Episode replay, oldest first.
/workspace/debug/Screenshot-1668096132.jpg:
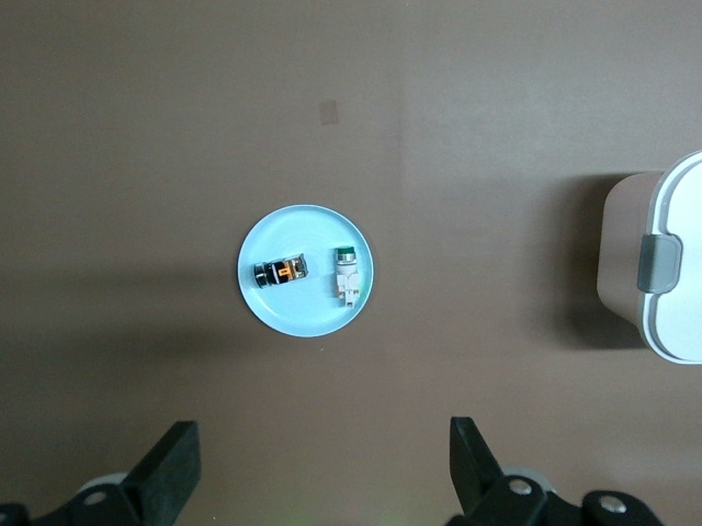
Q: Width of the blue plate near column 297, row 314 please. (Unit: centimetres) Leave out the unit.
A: 18.7
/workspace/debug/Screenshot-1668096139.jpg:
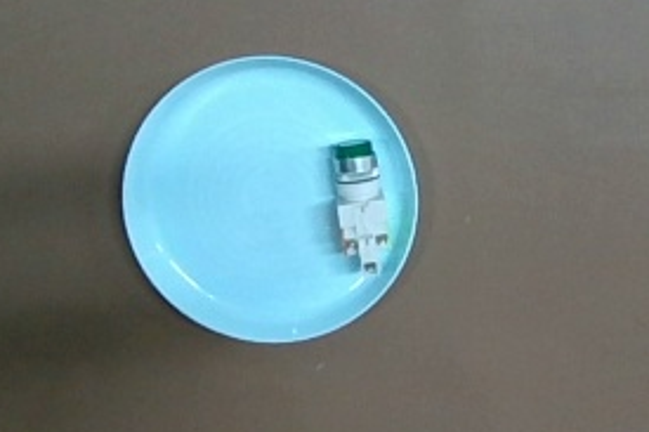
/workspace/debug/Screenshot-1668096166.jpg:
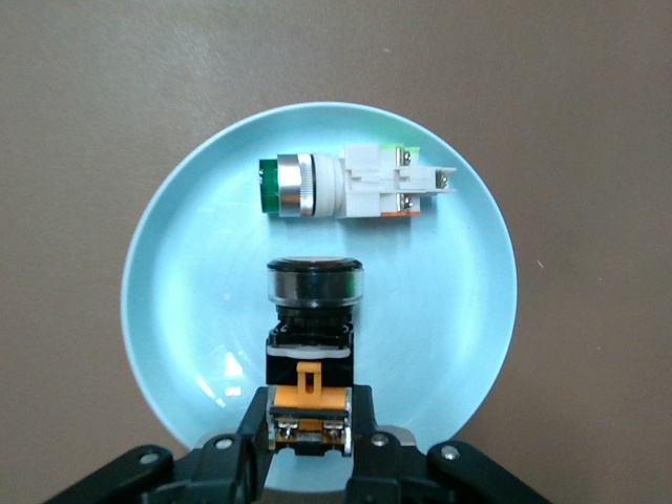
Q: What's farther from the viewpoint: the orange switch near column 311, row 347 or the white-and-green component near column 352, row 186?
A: white-and-green component
